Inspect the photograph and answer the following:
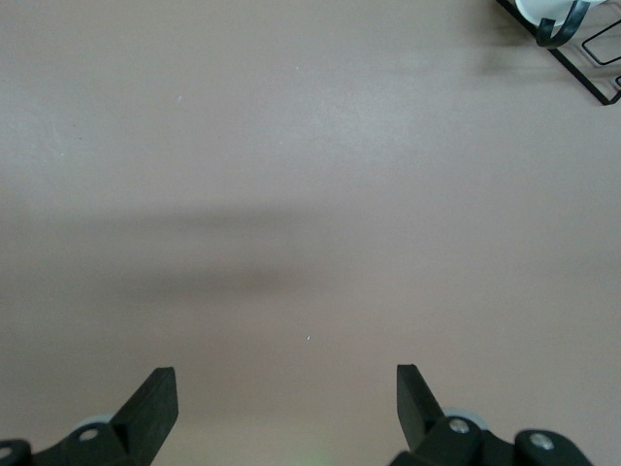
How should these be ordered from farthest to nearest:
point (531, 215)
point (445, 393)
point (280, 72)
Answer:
point (445, 393), point (531, 215), point (280, 72)

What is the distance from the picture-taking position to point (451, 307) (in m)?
0.584

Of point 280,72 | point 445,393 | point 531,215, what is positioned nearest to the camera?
point 280,72

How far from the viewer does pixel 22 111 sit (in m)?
0.512

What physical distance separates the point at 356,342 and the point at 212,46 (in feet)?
1.570

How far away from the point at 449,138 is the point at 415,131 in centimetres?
5.0

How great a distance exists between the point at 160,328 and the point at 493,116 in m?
0.585

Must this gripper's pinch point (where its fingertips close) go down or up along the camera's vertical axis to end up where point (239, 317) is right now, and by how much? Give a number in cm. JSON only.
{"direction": "down", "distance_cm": 6.9}

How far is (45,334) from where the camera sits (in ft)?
1.893

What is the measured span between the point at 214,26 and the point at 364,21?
20.0 cm

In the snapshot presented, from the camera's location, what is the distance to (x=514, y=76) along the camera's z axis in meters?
0.518

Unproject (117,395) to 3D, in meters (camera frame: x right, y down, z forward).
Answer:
(-0.315, 0.260, 0.602)

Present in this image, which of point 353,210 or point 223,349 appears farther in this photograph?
point 223,349

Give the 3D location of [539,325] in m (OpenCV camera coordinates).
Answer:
(0.360, 0.145, 0.594)

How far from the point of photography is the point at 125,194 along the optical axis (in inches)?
21.17

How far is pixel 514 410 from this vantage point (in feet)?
2.045

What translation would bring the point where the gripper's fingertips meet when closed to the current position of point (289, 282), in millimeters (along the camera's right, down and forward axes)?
(-24, 14, 406)

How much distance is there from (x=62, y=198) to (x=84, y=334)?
0.695 ft

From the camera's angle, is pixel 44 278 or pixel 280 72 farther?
pixel 44 278

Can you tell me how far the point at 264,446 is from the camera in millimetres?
626

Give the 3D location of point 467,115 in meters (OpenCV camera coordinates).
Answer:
(0.218, -0.168, 0.527)

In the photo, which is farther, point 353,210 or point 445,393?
point 445,393

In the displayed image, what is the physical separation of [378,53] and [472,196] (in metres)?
0.242

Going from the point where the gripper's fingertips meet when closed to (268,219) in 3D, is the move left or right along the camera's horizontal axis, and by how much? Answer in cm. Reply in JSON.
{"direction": "left", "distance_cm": 5.4}

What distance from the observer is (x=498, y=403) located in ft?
2.034

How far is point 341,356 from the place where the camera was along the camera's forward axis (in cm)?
59.6

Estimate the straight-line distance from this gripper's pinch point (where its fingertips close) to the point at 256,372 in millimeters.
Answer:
470
